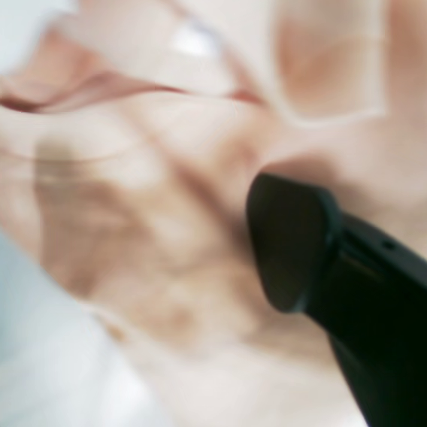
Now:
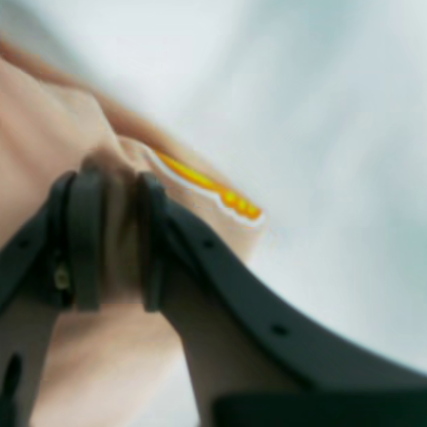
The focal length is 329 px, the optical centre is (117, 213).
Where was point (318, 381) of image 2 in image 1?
on the gripper
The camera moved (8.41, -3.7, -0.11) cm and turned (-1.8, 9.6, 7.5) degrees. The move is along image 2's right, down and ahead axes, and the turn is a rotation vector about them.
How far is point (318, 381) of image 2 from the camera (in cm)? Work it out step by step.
In image 1: it moves with the camera, so can't triangulate
Estimated depth: about 4.6 cm
